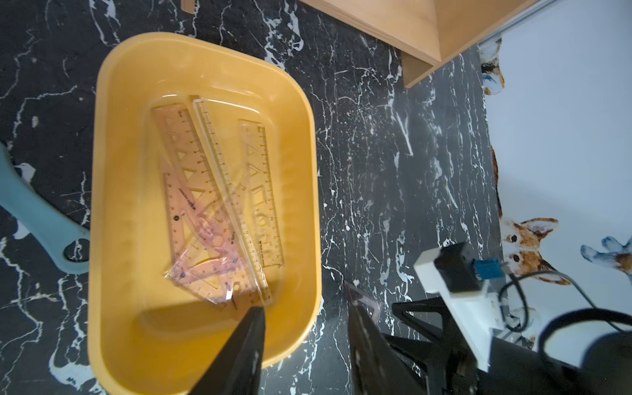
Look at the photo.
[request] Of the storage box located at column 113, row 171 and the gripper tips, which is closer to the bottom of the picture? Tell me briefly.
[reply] The gripper tips are nearer the bottom of the picture than the storage box located at column 113, row 171.
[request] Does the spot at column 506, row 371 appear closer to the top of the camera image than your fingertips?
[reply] No.
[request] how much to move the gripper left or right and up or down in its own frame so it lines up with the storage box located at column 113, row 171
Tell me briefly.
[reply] It's 136 mm left and 32 mm up.
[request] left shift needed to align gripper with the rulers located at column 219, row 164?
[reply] yes
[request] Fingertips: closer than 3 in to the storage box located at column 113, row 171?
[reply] no
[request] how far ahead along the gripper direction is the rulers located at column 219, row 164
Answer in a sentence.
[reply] The axial distance from the jaws to the rulers located at column 219, row 164 is 155 mm.
